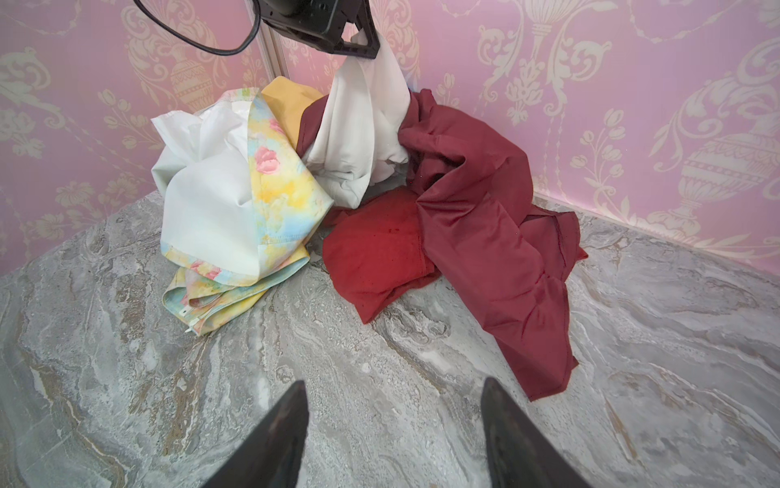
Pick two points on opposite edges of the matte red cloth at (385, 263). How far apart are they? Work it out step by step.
Physical span ≈ 13.3 cm
Endpoints: (359, 208), (400, 295)
Apparent span = √((400 − 359)² + (295 − 208)²) = 96 px
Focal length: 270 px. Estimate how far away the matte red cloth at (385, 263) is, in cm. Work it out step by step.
Depth = focal length × physical span ÷ apparent span = 270 × 13.3 ÷ 96 = 37.4 cm
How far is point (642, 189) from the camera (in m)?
0.430
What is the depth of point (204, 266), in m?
0.323
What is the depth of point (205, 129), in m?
0.347
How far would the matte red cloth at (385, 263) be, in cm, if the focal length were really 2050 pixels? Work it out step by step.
Depth = focal length × physical span ÷ apparent span = 2050 × 13.3 ÷ 96 = 284.0 cm
